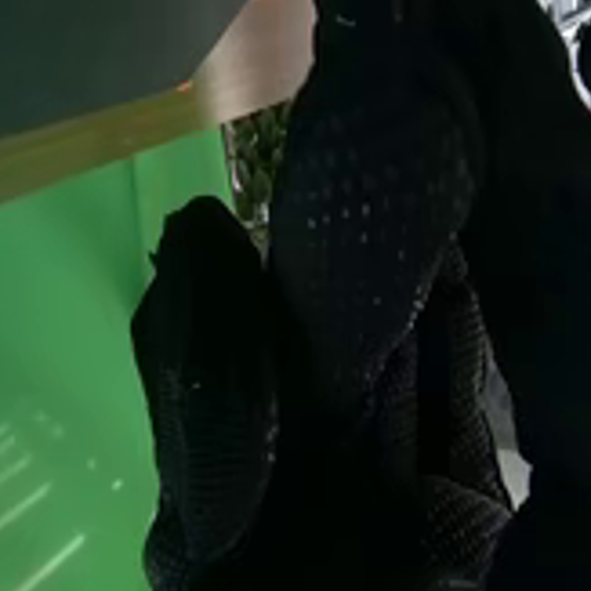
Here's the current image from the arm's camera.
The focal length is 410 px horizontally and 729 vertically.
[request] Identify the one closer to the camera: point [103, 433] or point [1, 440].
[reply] point [1, 440]
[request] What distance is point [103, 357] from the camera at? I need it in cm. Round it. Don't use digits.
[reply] one hundred fifteen centimetres
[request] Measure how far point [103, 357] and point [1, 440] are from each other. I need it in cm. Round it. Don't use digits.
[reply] twenty-five centimetres
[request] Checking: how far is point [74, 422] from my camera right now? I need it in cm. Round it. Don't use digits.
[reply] one hundred ten centimetres
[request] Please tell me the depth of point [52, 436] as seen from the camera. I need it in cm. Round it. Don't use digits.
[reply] one hundred seven centimetres
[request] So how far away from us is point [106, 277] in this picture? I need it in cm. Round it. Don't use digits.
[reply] one hundred sixteen centimetres
